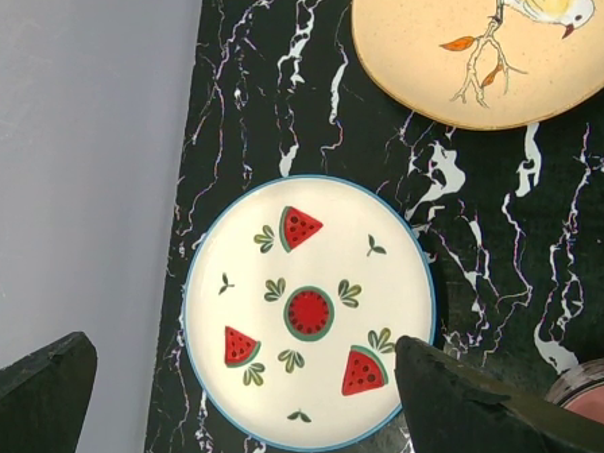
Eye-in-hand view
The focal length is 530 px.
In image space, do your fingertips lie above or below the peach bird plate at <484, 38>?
below
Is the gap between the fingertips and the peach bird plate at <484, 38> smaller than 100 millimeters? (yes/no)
no
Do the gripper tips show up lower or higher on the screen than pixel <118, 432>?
higher
